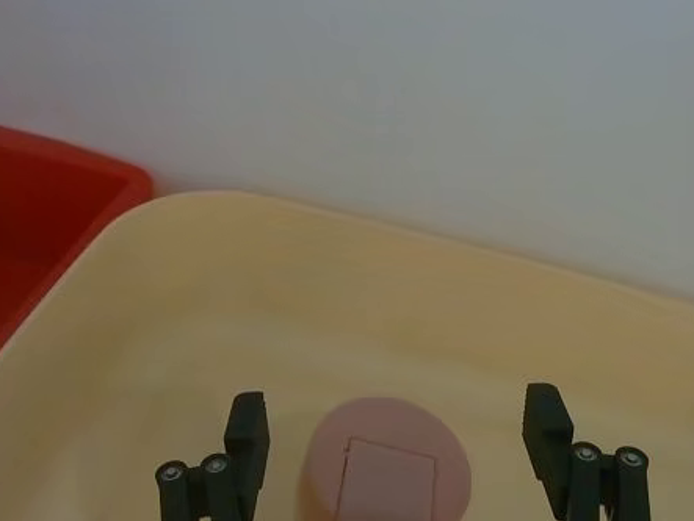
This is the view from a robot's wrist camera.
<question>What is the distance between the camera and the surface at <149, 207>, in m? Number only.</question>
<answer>0.251</answer>
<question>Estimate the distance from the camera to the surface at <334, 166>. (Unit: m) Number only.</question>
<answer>0.270</answer>
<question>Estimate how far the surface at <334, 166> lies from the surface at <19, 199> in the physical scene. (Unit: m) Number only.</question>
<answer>0.148</answer>
